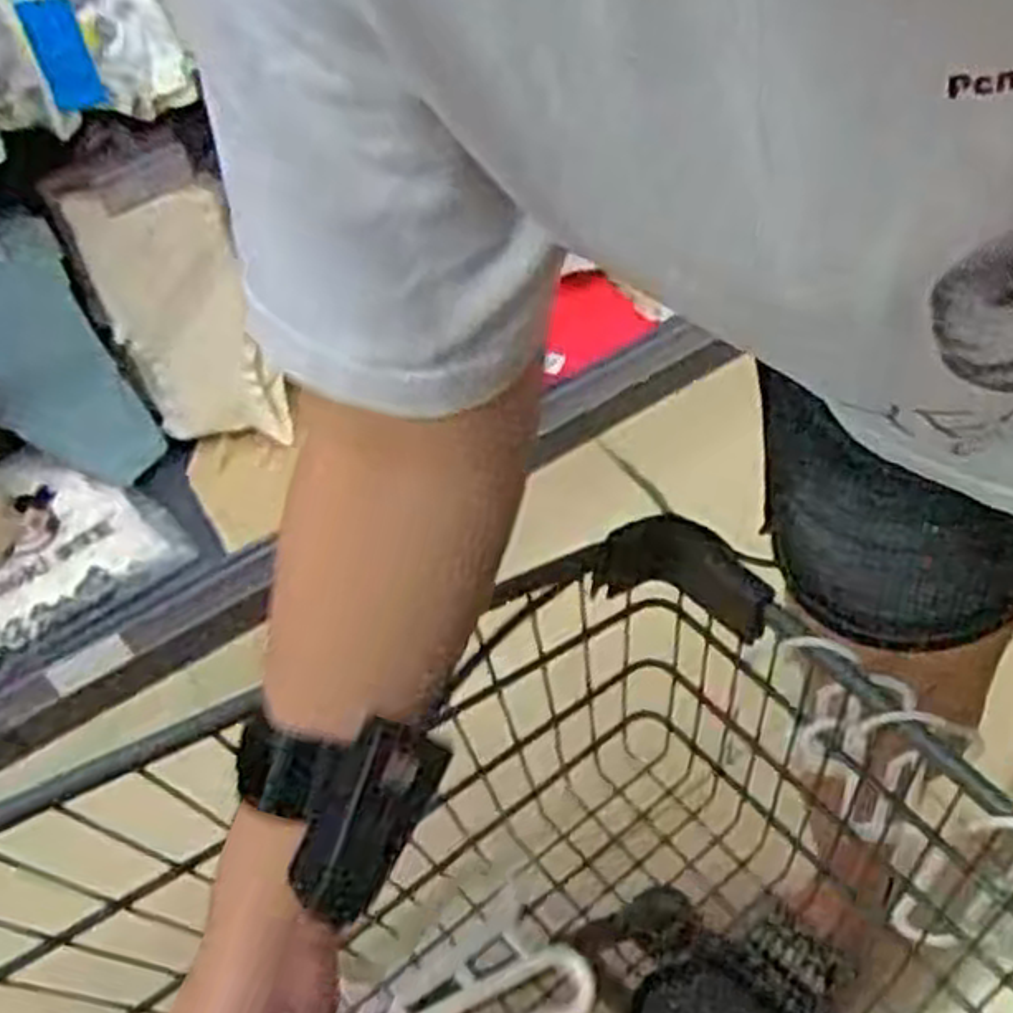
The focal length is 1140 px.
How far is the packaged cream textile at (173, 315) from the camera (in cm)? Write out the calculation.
Endpoints: (194, 183), (283, 444)
True size ≈ 29.7 cm
Size in pixels = √((283 − 194)² + (444 − 183)²) = 276 px
Depth = focal length × true size / size in pixels = 1140 × 29.7 / 276 = 122.7 cm
